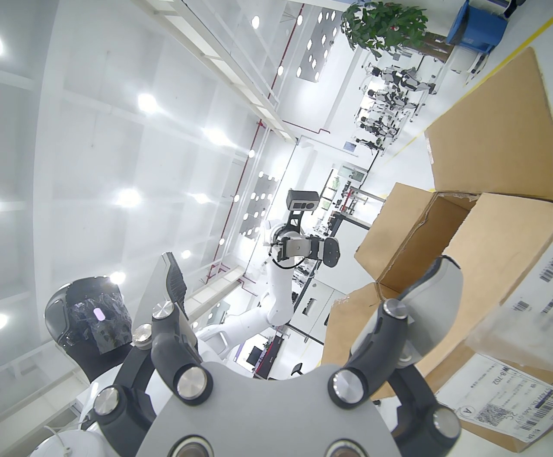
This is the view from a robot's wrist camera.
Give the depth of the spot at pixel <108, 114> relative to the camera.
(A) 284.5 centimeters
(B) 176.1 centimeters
A

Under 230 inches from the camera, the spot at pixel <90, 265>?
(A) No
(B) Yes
B

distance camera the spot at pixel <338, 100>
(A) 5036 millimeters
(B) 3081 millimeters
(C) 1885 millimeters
A

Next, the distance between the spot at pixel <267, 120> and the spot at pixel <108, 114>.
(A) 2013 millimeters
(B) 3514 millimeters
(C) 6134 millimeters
B

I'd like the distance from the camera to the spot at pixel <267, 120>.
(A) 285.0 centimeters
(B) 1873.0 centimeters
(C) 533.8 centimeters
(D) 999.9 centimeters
C

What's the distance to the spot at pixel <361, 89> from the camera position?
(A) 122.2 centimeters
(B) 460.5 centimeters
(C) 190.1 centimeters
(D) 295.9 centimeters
B

